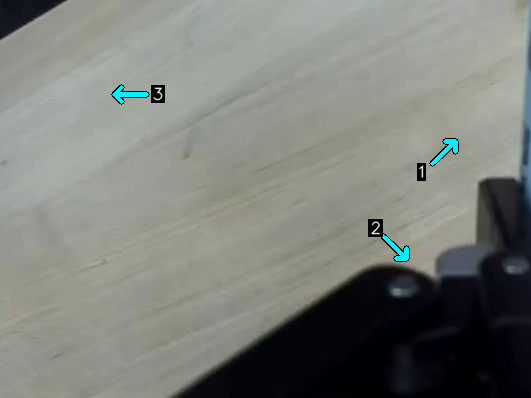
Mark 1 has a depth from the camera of 31.1 cm.
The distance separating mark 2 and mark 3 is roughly 13.7 cm.
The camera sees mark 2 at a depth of 32.9 cm.
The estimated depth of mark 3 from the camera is 34.3 cm.
